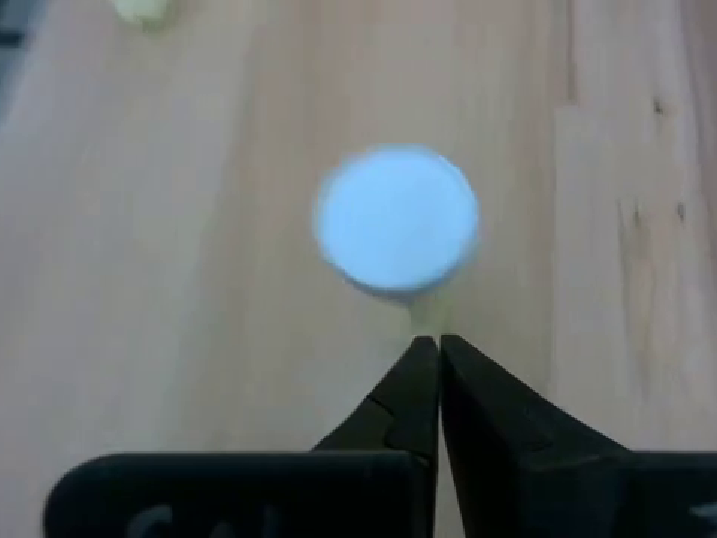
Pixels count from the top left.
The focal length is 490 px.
Straight-line distance, point (72, 26) to point (300, 366)? In m, please. Leave out the unit.
0.165
Depth estimate for the pale greenish medicine bottle near (398, 217), please. In m, please. Leave out the unit.
0.086
For this image, determine the depth of point (520, 375). In m, please. Leave out the unit.
0.264
What's the distance to point (72, 26) from the camera position? In m, please. Leave out the unit.
0.195
Q: distance between the pale greenish medicine bottle near (398, 217) and point (604, 241)? In m, please. Leave out the unit.
0.243
Of point (604, 241) and point (300, 366), which sits deeper in the scene?
point (604, 241)
